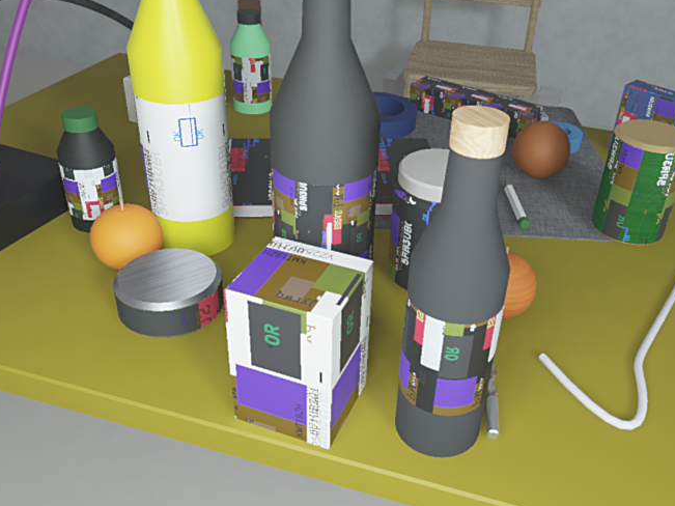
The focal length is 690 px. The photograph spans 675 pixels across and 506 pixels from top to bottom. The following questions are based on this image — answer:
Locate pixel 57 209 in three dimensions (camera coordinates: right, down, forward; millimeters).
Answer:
(-277, -43, 707)

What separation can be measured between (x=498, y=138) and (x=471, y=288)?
0.09m

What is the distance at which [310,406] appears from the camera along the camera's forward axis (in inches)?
17.77

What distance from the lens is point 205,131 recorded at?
0.59 metres

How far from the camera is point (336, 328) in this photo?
16.40 inches

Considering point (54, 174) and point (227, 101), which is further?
point (227, 101)

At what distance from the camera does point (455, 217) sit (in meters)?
0.38

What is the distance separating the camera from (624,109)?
0.84 meters

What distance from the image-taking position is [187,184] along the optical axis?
61.3 cm

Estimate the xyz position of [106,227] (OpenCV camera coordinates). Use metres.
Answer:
(-0.196, -0.022, 0.603)

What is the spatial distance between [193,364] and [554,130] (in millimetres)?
481

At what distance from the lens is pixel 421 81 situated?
970 millimetres

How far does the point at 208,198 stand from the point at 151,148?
6.5 cm

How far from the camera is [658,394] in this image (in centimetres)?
51.3

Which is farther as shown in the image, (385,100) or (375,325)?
(385,100)

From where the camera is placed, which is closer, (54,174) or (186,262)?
(186,262)

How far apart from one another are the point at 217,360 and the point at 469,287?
0.23 metres

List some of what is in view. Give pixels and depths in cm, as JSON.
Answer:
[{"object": "bottle", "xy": [251, 64], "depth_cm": 91.3}, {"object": "pencil", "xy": [516, 206], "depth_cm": 72.9}]
